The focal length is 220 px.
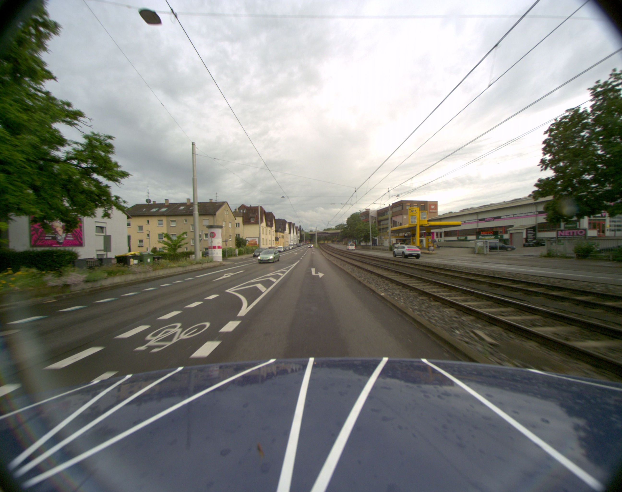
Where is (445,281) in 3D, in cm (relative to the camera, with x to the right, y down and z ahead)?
(642, 157, 1054)

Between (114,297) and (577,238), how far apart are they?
3612 centimetres

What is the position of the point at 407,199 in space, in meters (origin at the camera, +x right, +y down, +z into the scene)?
(33.32, -17.03, 76.59)

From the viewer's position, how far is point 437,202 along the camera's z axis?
7860 cm

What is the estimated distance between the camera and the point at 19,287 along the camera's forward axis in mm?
7651

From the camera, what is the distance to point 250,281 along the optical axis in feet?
37.1

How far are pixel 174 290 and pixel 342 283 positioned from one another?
744 centimetres

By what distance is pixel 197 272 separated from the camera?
17043 mm

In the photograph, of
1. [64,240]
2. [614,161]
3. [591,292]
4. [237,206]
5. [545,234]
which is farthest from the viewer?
[237,206]

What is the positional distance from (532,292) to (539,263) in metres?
14.9

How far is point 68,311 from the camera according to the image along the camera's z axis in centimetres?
678

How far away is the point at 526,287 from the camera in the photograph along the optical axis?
8611 millimetres

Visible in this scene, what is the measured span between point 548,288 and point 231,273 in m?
16.1

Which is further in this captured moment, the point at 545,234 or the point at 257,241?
the point at 257,241

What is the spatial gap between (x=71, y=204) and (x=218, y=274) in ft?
29.9

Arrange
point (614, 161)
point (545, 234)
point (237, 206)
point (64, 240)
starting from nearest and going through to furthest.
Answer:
point (614, 161)
point (64, 240)
point (545, 234)
point (237, 206)

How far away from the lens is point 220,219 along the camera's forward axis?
42.6 m

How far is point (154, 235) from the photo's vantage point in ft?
138

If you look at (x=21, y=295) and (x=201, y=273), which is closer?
(x=21, y=295)

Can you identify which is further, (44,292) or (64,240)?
(64,240)

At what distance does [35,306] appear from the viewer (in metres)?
7.20

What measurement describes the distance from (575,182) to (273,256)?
80.3 feet

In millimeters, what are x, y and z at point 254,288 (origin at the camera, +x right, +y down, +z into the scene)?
(-2469, 1701, 9366)
